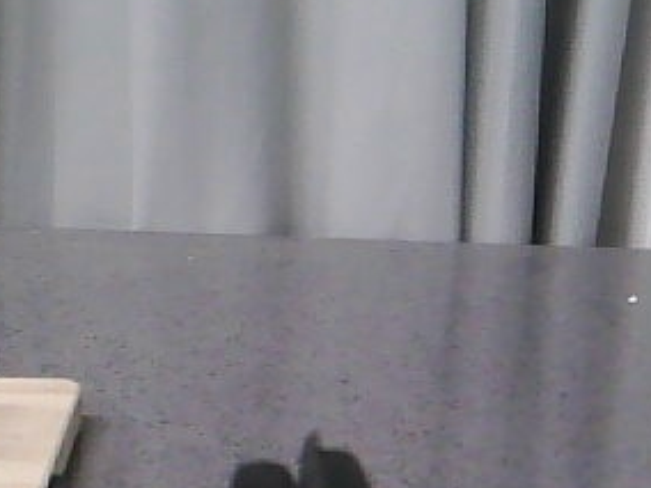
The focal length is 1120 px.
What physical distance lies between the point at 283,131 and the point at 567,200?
20.9cm

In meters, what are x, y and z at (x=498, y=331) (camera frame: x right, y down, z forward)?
(0.095, 0.048, 0.619)

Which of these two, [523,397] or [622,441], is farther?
[523,397]

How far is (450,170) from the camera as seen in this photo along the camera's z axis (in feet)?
2.573

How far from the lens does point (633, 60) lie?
78.9 centimetres

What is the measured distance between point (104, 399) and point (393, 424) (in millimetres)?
130

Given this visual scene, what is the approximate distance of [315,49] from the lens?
2.540ft

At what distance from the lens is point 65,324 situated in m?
0.593

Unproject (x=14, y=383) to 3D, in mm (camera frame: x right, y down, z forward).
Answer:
(-130, 58, 468)

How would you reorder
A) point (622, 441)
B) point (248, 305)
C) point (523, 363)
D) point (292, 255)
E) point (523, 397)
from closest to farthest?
point (622, 441) → point (523, 397) → point (523, 363) → point (248, 305) → point (292, 255)

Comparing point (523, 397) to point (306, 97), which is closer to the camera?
point (523, 397)

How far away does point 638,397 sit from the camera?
53.6 cm

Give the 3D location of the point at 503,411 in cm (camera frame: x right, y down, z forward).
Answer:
(8.0, 7.6, 51.0)

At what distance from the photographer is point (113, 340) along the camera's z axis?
574 millimetres

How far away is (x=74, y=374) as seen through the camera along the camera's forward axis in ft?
1.731

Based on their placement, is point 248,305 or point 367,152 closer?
point 248,305

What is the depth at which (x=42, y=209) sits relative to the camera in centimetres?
81.3

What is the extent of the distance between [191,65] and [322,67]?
90 millimetres

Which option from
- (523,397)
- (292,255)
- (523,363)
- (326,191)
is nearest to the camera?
(523,397)

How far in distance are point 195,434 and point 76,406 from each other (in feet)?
0.170

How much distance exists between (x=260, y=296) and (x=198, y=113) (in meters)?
0.174

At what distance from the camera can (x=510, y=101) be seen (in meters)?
0.774

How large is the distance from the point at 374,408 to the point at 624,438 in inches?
4.27
